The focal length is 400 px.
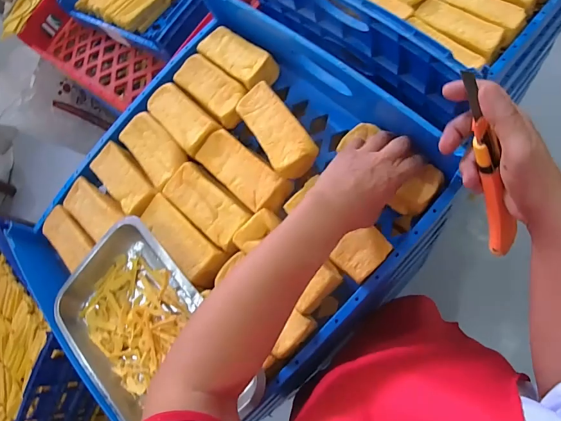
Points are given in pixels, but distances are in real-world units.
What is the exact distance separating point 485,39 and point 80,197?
678 mm

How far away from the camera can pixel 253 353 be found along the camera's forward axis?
1.069ft

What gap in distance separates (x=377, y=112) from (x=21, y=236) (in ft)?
2.013

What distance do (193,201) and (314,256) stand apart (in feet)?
0.790

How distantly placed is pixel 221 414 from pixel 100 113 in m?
1.389

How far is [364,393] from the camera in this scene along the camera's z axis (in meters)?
0.349

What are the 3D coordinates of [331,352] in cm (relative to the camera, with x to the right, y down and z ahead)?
(8.4, 24.7, 65.1)

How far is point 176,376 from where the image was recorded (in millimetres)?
287

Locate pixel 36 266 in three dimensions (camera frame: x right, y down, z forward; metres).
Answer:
(-0.390, 0.089, 0.537)

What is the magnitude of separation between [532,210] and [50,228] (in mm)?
671

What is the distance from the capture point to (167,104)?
598 millimetres

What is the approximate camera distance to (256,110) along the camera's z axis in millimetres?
535

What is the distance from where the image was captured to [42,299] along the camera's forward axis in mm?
494

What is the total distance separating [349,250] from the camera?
45.9cm

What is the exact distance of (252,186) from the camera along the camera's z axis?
0.522 metres

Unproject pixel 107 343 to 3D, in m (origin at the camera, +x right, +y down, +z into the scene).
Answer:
(-0.252, 0.189, 0.504)

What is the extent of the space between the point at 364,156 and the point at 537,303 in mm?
237

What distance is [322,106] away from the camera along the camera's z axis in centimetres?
57.4
